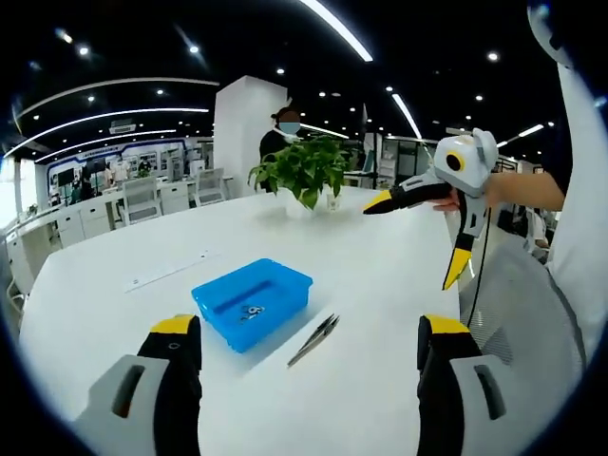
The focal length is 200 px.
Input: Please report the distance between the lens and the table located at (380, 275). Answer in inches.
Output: 16.7 in
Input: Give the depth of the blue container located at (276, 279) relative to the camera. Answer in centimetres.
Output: 37.4 cm
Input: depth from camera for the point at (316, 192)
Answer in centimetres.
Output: 72.3 cm
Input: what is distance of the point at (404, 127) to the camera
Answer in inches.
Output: 182.3 in
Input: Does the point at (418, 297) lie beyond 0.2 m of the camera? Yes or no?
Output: Yes
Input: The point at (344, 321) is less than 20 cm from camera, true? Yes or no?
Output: No
